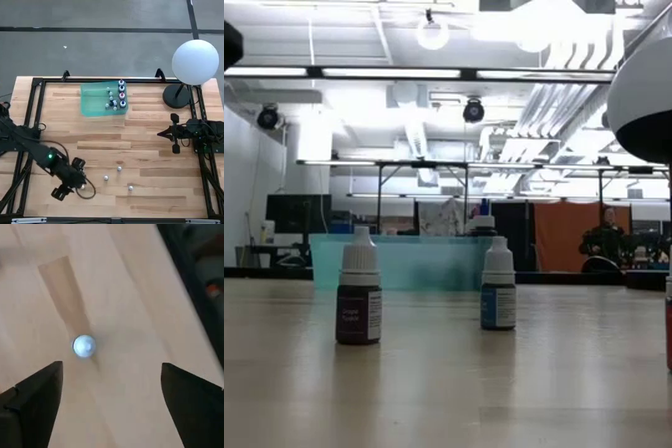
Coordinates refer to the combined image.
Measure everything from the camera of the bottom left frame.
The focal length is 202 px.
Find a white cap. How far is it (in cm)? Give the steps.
Location: (84, 346)
Edges: (72, 346), (95, 346)
Apparent span = 95 - 72 = 23 px
True span ≈ 1.9 cm
Distance = focal length * true span / apparent span = 202 * 1.9 / 23 = 16.7 cm
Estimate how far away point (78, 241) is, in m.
0.199
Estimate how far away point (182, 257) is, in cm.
21.6
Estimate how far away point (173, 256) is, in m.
0.215
